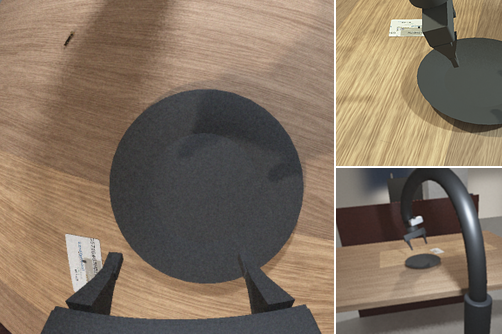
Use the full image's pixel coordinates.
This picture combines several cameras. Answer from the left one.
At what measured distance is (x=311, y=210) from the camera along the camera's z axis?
185mm

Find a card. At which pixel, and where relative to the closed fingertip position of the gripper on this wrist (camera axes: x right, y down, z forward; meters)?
(83, 259), offset (-0.115, 0.054, 0.111)

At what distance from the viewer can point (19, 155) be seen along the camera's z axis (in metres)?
0.288

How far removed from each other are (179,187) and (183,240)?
0.053 metres

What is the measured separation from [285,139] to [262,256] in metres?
0.109

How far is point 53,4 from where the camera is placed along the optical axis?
282mm

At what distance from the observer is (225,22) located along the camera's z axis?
0.207 meters

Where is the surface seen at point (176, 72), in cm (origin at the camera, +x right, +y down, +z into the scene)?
(0.8, -9.9, 22.2)

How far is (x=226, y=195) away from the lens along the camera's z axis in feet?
0.670

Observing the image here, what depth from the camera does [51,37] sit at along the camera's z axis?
0.276 metres

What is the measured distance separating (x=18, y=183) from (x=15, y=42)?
0.848 feet

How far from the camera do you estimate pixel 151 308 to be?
0.756 ft

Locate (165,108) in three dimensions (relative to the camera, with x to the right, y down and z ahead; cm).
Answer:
(-0.2, -5.6, 21.0)

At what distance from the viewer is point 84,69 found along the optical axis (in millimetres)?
255

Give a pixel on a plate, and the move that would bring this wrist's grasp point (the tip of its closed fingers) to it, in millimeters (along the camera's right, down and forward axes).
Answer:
(205,185), offset (28, -43, 67)

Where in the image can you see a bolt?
[69, 37]
